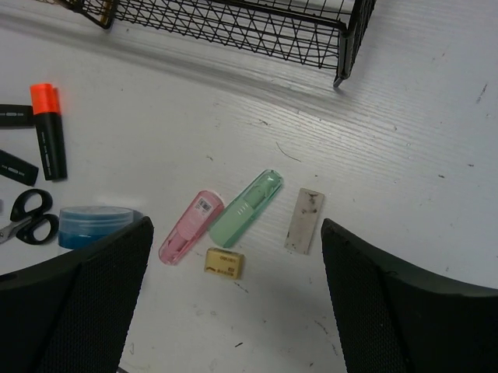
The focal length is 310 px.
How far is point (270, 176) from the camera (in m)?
0.27
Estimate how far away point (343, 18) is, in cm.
25.3
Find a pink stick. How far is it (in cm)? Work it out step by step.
Location: (189, 227)
Edges: (179, 219), (200, 236)
Span in the image = √((200 − 179)² + (236 − 219)²) = 27 px
Real span ≈ 2.6 cm
Distance from the camera = focal length × real span / span in the image = 310 × 2.6 / 27 = 29.9 cm
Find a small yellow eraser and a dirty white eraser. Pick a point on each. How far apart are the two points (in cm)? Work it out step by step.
Small yellow eraser: pixel (224, 263), depth ≈ 27.8 cm
Dirty white eraser: pixel (304, 220), depth ≈ 26.7 cm
Difference across the image ≈ 8.2 cm
Depth difference = 27.8 − 26.7 = 1.1 cm
Distance = √(difference across the image² + depth difference²) = √(8.2² + 1.1²) = 8.3 cm
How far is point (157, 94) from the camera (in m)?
0.30
